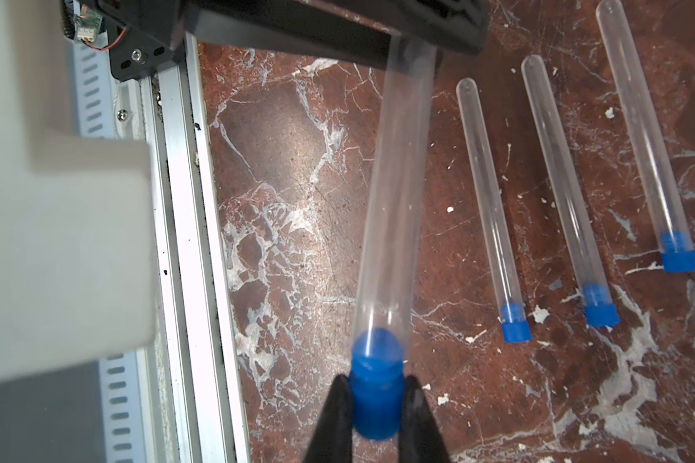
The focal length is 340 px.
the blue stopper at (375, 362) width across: 1.4 centimeters
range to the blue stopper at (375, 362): 8.6 centimeters
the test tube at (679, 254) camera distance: 19.1 centimeters
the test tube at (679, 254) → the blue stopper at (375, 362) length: 20.1 centimeters
